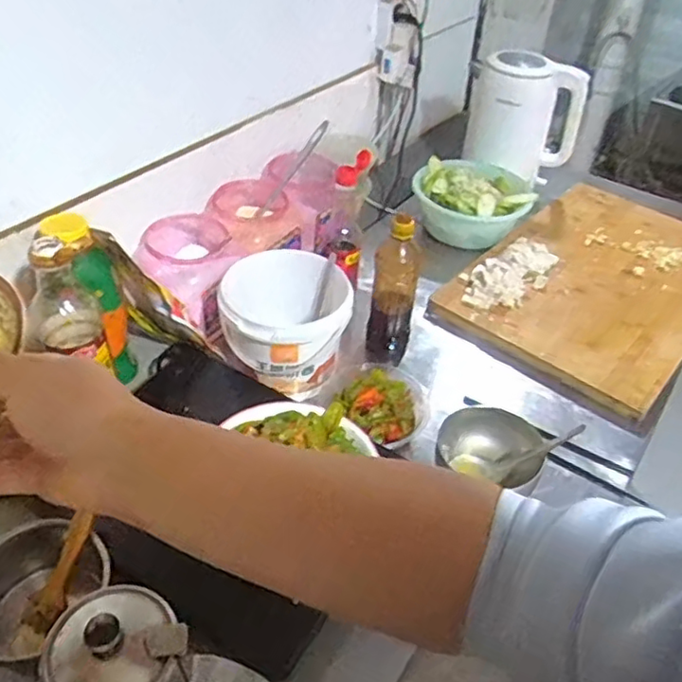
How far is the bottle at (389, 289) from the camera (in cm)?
90.9
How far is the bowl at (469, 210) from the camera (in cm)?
121.5
